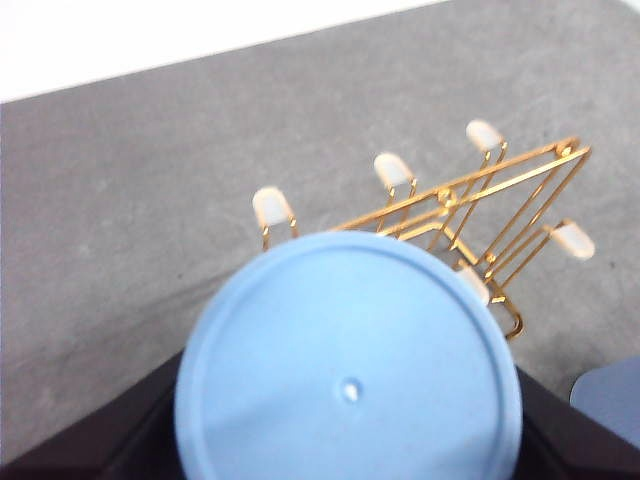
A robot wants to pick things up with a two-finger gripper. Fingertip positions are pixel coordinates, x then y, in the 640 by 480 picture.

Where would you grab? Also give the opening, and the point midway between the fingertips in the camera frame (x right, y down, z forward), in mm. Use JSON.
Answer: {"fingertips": [[239, 234], [311, 232]], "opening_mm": 46, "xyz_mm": [-37, -4, 293]}

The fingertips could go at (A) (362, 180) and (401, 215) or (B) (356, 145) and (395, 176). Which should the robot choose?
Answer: A

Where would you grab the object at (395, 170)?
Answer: [[358, 192], [415, 199]]

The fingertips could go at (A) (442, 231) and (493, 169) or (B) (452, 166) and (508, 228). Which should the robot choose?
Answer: B

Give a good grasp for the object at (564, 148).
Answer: [[428, 174], [517, 222]]

